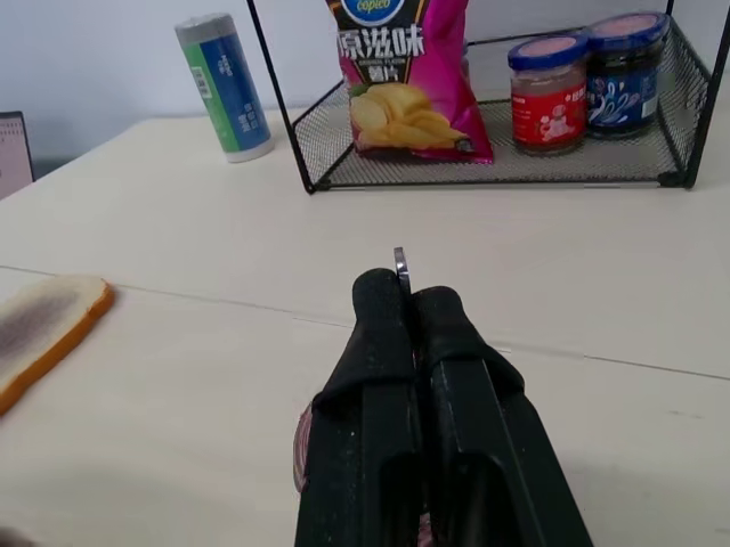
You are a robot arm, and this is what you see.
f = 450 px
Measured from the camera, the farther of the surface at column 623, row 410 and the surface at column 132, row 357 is the surface at column 132, row 357.
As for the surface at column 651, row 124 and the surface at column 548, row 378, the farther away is the surface at column 651, row 124.
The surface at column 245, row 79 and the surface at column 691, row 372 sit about 46.0 cm from each other.
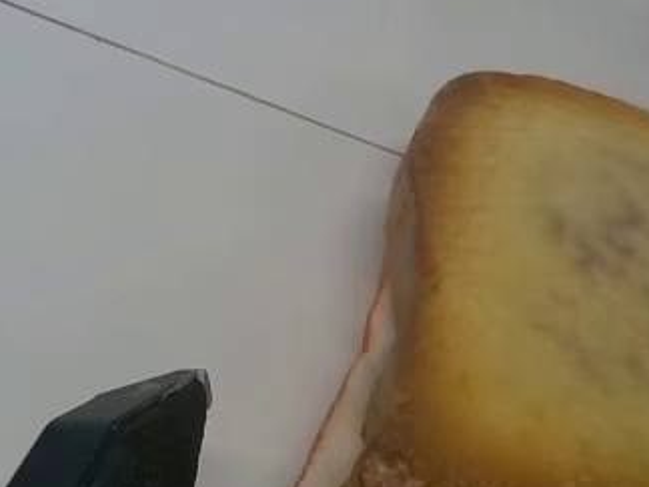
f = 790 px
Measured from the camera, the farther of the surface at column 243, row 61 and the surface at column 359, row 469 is the surface at column 243, row 61.
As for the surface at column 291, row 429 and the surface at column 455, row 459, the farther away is the surface at column 291, row 429.
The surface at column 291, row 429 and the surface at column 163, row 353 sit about 2.4 cm from each other.
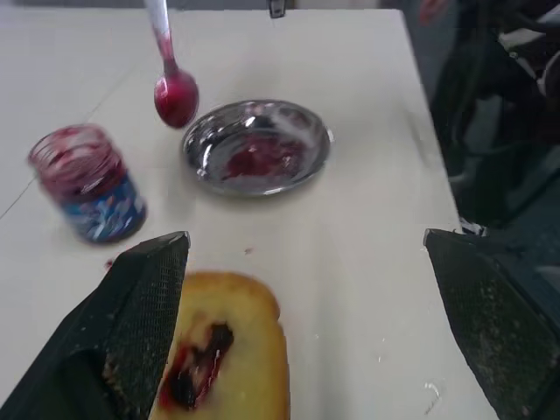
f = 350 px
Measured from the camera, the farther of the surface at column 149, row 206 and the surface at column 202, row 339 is the surface at column 149, row 206.
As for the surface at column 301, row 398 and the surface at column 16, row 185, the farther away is the surface at column 16, row 185.
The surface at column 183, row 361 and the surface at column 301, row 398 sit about 7.0 cm from each other.
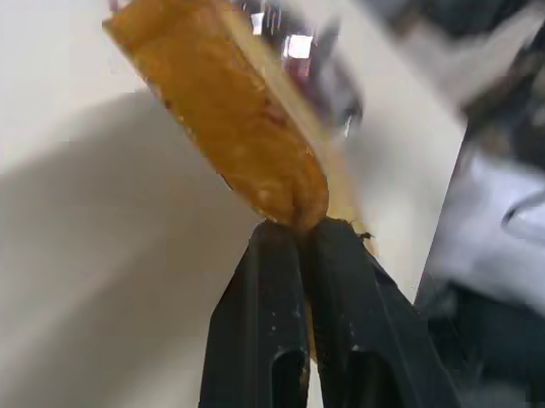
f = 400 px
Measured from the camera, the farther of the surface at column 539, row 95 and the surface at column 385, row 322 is the surface at column 539, row 95.
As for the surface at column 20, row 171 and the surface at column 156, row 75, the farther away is the surface at column 20, row 171.
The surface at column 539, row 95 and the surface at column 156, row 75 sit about 18.5 cm from each other.
